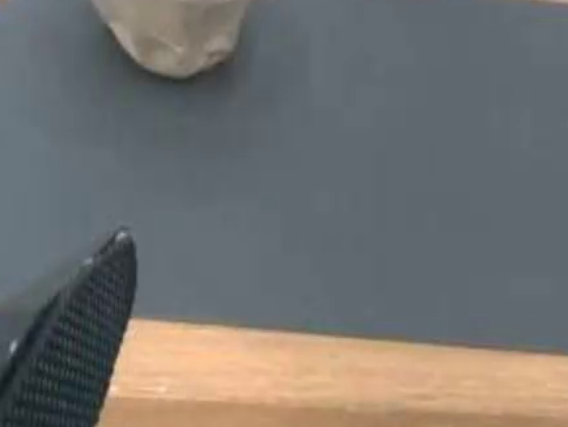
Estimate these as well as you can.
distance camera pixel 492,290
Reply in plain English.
From the lens, pixel 492,290 is about 0.29 metres away.

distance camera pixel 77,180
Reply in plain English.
From the lens, pixel 77,180 is about 0.33 metres away.

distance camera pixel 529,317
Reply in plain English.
From the lens, pixel 529,317 is about 0.27 metres away.

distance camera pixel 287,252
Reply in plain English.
From the lens, pixel 287,252 is about 0.30 metres away.

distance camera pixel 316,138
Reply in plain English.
From the lens, pixel 316,138 is about 0.38 metres away.

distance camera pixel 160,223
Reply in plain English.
From the lens, pixel 160,223 is about 0.31 metres away.

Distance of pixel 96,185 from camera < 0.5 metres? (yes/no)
Yes.

